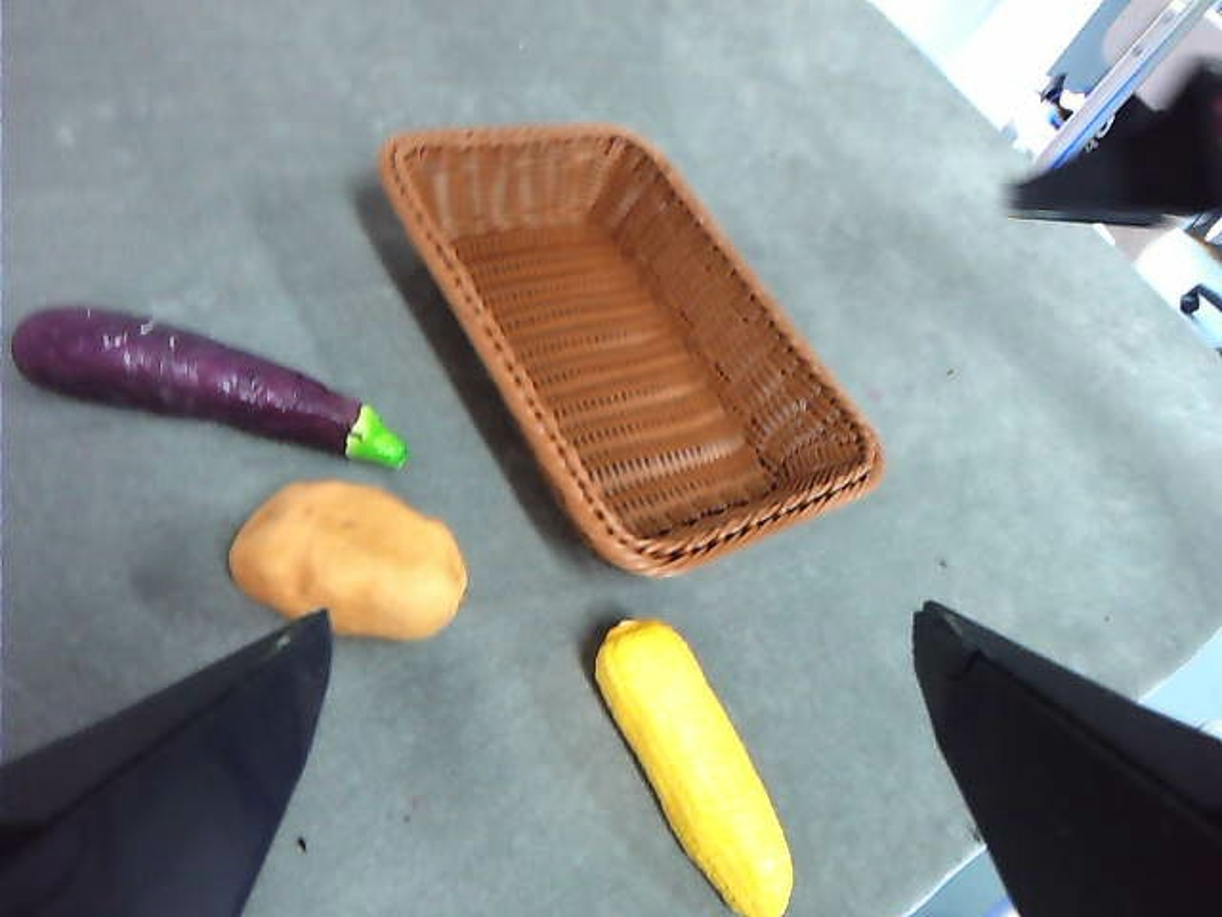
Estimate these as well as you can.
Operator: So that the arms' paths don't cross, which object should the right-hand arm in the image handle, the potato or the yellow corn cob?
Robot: the yellow corn cob
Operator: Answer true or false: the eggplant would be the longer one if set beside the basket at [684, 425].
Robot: false
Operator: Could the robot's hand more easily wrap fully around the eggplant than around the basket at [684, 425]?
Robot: yes
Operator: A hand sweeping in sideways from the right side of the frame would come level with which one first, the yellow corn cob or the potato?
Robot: the yellow corn cob
